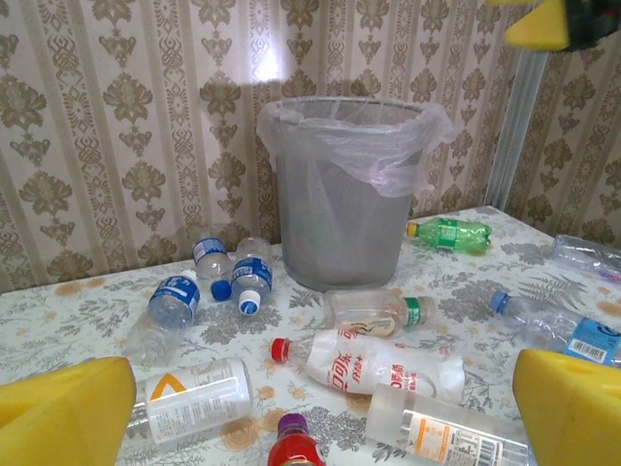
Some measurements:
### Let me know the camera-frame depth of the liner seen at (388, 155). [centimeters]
49.4 cm

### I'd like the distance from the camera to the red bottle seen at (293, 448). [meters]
0.345 m

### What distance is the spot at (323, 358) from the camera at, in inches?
18.1 in

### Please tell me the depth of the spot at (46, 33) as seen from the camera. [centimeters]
49.7 cm

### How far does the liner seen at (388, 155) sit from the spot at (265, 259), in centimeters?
26.3 cm

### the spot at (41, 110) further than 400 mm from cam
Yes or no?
Yes

